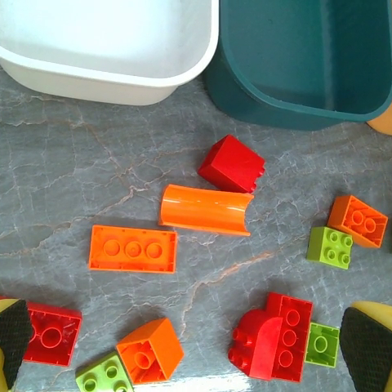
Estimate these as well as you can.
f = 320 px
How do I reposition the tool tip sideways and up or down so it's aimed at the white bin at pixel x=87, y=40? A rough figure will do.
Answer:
81 millimetres left; 73 millimetres up
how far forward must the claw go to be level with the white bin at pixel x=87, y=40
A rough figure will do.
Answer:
About 218 millimetres
